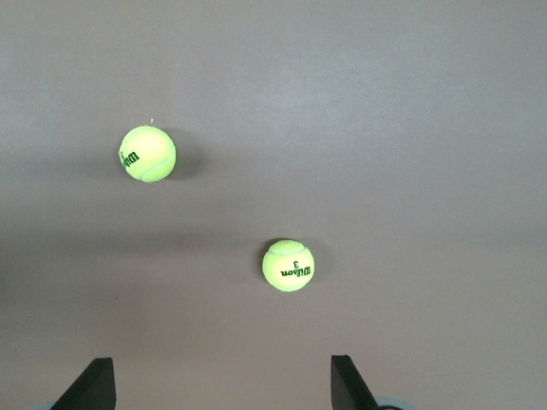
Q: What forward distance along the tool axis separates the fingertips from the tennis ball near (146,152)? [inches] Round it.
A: 11 in forward.
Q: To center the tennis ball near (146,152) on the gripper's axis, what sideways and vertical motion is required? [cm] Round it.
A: Go 10 cm left and 12 cm up.
